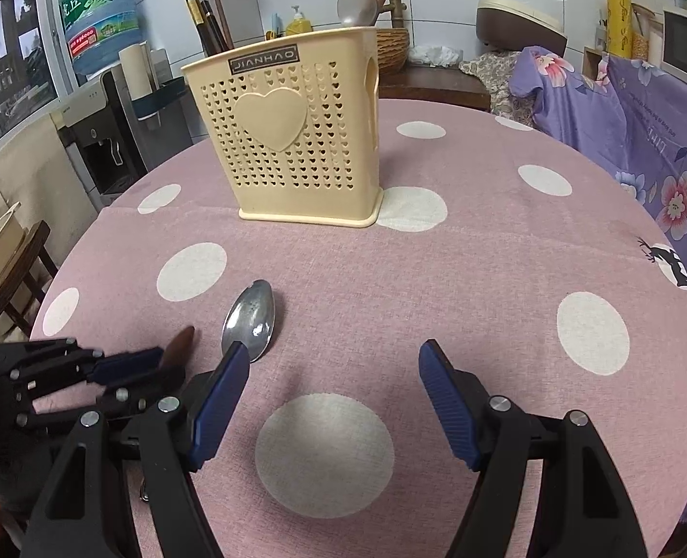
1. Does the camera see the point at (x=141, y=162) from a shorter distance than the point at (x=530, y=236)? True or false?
False
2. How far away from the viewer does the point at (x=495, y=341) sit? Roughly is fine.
159 mm
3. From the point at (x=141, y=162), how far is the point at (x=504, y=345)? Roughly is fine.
984 mm
